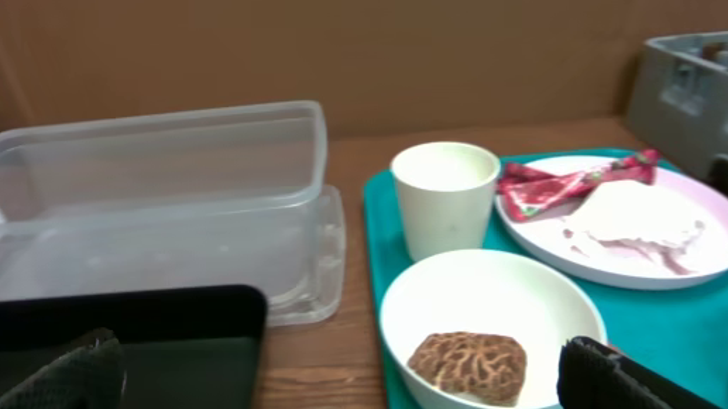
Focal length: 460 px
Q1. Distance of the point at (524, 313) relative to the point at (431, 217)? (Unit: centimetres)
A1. approx 8.5 cm

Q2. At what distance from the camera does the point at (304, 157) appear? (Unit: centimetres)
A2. It's 45.3 cm away.

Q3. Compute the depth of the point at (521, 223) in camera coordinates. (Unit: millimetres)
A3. Roughly 397 mm from the viewpoint.

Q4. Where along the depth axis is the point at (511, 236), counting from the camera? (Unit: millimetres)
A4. Maybe 395 mm.

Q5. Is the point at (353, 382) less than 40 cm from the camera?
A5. yes

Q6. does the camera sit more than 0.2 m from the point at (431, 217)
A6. yes

